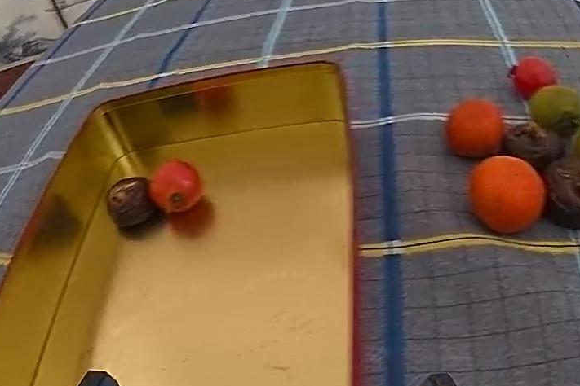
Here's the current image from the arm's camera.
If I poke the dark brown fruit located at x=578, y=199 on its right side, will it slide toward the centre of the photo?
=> yes
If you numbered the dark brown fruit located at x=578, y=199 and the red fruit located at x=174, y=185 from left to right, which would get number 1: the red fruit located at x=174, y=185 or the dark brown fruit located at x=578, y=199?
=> the red fruit
